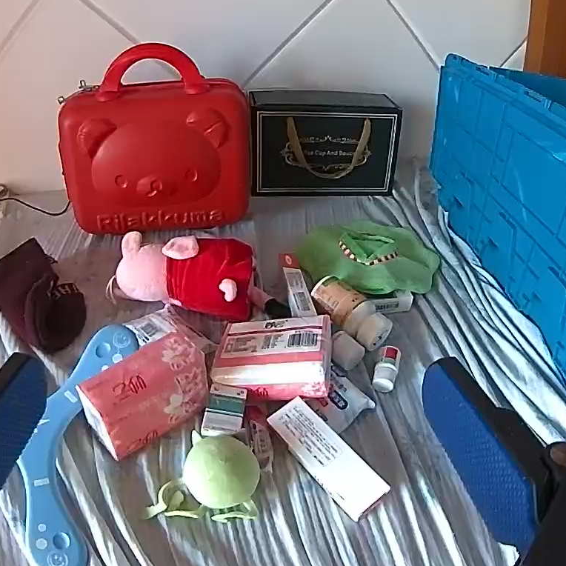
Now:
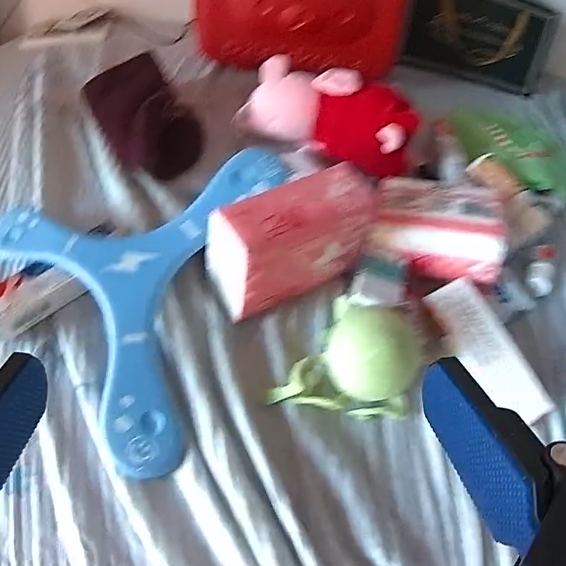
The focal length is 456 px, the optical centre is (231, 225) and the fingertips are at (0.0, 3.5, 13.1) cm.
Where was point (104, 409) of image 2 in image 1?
[28, 534]
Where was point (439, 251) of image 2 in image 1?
[273, 381]
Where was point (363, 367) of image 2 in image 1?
[207, 485]
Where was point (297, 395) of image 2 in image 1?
[166, 510]
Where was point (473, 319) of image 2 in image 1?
[309, 430]
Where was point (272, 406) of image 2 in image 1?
[150, 519]
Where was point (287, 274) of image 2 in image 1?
[147, 421]
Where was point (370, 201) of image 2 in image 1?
[201, 355]
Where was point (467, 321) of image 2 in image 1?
[304, 432]
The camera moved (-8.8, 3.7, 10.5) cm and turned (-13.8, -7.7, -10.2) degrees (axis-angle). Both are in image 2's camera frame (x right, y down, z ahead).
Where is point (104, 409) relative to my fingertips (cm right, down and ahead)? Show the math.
Same point in image 1: (28, 534)
Lens distortion: too large to triangulate
Estimated depth ≈ 27.2 cm
Right of the camera ≈ -8.2 cm
Down from the camera ≈ 12.0 cm
From the fingertips = (right, down, depth) − fingertips = (-8.2, 12.0, 27.2) − (0.0, 3.5, 13.1) = (-8.2, 8.5, 14.1) cm
If I closed now, would that point be between the fingertips? no
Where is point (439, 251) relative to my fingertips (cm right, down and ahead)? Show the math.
Same point in image 1: (273, 381)
Lens distortion: too large to triangulate
Estimated depth ≈ 34.0 cm
Right of the camera ≈ 16.8 cm
Down from the camera ≈ 2.1 cm
From the fingertips = (right, down, depth) − fingertips = (16.8, 2.1, 34.0) − (0.0, 3.5, 13.1) = (16.8, -1.4, 20.9) cm
If I closed now, would that point be between the fingertips? no
